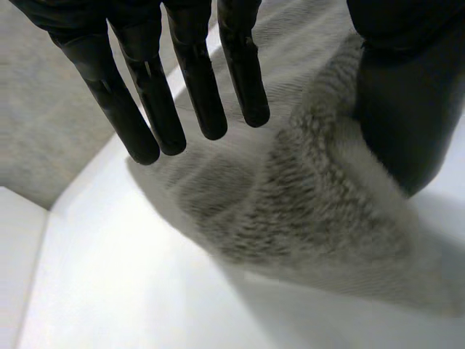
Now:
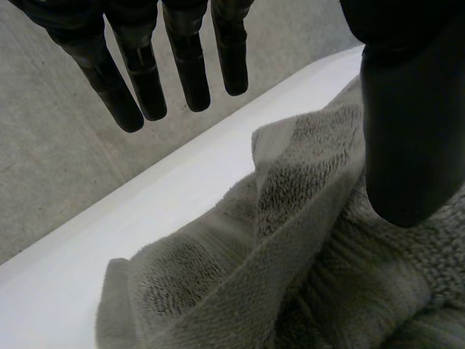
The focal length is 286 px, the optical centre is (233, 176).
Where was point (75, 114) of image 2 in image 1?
out of view
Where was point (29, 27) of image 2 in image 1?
out of view
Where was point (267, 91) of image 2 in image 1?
out of view
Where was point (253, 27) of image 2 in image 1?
out of view
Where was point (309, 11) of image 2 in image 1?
out of view
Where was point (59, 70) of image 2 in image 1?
out of view
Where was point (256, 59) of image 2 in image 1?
out of view
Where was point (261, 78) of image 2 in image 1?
out of view
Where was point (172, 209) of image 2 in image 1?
out of view
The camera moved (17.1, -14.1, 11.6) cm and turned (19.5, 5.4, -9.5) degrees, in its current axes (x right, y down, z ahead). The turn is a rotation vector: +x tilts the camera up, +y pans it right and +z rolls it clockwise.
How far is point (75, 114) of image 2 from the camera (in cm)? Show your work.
Same point in image 1: out of view, so can't triangulate
Estimated depth ≈ 56.6 cm
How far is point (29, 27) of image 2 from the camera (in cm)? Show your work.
Same point in image 1: out of view, so can't triangulate
Estimated depth ≈ 51.8 cm
